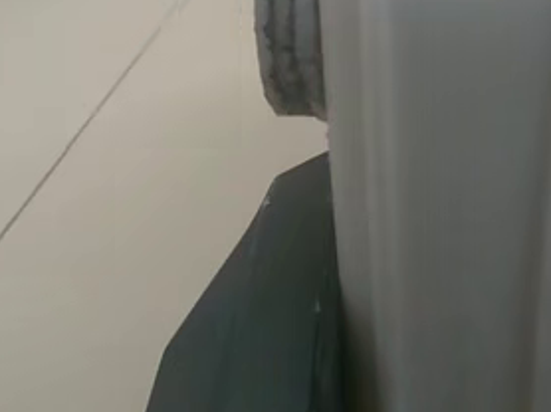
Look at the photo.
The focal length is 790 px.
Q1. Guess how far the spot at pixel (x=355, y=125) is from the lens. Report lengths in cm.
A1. 5.9 cm.

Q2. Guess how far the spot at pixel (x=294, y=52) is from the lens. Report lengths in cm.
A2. 6.6 cm.

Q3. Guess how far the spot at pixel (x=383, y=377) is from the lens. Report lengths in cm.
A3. 6.5 cm.

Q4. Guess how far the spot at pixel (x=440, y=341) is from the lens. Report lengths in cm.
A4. 6.2 cm.

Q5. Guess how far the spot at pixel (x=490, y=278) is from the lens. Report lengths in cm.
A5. 6.0 cm.

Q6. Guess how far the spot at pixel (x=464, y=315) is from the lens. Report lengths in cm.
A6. 6.1 cm.

